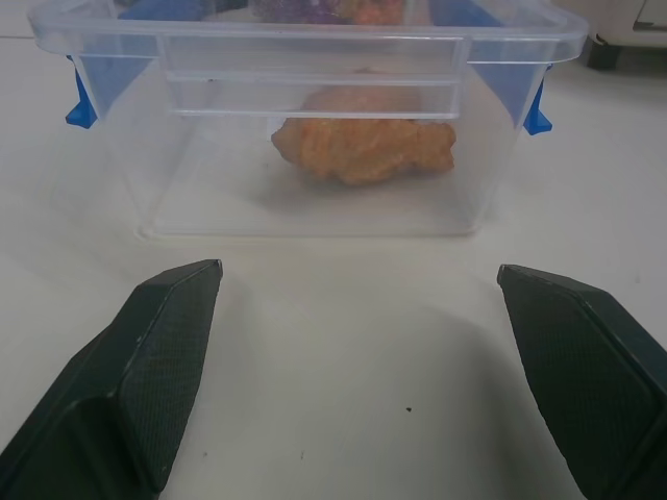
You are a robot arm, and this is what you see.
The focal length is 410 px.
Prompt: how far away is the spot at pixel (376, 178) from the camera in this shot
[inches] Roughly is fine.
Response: Its depth is about 5in.

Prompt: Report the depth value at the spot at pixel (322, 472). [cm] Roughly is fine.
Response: Estimated at 8cm.

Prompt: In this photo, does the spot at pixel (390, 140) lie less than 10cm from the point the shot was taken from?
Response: No.

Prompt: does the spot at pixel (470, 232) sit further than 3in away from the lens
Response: Yes.

